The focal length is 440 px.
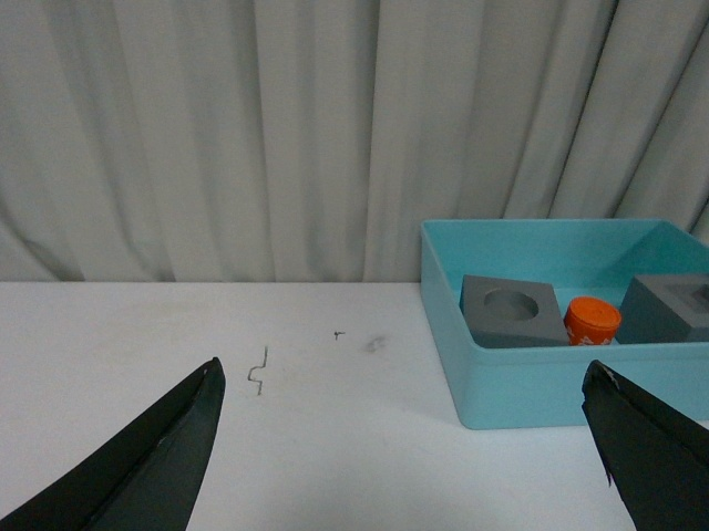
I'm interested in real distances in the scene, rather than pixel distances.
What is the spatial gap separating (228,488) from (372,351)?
20.2 cm

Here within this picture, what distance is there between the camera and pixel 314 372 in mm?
459

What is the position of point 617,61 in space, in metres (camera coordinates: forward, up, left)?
(0.441, 0.212, -0.265)

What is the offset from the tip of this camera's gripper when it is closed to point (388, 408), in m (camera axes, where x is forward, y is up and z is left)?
(0.318, -0.109, -0.023)

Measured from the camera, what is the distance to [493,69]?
0.453 metres

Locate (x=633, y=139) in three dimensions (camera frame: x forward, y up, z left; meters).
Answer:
(0.492, 0.148, -0.313)

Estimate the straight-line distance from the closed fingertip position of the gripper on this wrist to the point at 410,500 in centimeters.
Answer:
28.9

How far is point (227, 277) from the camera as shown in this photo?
596 millimetres

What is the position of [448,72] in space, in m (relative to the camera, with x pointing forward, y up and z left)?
(0.437, 0.198, -0.093)

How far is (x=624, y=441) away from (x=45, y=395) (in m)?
0.501

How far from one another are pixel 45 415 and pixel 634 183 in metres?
0.686

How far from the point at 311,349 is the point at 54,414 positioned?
0.251 metres

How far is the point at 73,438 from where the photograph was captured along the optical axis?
0.386m

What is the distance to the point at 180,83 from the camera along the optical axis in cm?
43.3

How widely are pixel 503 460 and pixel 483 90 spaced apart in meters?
0.365

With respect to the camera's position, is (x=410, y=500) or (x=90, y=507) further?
(x=410, y=500)

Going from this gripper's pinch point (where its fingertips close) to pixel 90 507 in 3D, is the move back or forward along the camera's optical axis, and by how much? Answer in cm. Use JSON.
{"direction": "back", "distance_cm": 4.2}

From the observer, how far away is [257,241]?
56.2 centimetres

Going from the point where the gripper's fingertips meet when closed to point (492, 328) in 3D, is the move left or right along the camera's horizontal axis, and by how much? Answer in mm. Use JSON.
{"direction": "right", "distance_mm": 113}

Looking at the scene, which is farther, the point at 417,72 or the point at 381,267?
the point at 381,267

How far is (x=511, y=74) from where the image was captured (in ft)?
1.496

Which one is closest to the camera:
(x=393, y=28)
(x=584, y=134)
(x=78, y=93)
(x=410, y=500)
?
(x=410, y=500)

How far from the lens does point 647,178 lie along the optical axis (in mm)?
525

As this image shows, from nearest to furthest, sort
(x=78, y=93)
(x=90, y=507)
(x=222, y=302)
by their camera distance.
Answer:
(x=90, y=507)
(x=78, y=93)
(x=222, y=302)

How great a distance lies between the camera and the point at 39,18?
39.9cm

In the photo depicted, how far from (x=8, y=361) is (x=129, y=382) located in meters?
0.145
